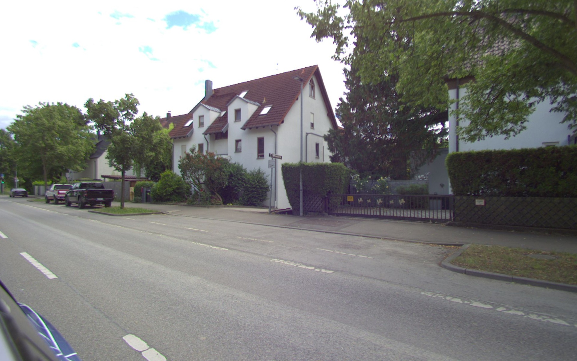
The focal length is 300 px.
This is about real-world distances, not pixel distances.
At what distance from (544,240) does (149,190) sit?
25666 mm

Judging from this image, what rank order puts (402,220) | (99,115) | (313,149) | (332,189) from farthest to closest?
1. (313,149)
2. (99,115)
3. (332,189)
4. (402,220)

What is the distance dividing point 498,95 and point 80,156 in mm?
40232

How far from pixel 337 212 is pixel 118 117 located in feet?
47.2

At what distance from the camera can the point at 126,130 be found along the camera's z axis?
58.3ft

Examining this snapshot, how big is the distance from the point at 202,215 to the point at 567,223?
14170 millimetres

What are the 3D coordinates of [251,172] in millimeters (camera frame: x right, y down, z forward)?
(-2538, -539, 23267)

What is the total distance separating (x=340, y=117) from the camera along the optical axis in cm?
1927

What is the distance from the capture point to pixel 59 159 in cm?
3469

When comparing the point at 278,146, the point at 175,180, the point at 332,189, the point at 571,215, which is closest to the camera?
the point at 571,215

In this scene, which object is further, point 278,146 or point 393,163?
point 278,146

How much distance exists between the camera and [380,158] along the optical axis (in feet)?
62.0

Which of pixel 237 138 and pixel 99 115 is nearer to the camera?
pixel 99 115

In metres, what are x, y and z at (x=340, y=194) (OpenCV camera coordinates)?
(2.44, 0.63, 12.82)

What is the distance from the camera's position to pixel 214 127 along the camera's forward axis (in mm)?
25374

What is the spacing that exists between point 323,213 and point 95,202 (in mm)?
17504

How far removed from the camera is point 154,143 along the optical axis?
18485 millimetres

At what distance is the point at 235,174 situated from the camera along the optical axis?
2121 cm

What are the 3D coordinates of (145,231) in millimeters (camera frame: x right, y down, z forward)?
(-4795, 1741, 10410)

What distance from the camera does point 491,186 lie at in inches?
363

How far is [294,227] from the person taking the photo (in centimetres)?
1117

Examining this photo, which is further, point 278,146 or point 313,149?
point 313,149

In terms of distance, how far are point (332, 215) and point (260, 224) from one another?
320 cm
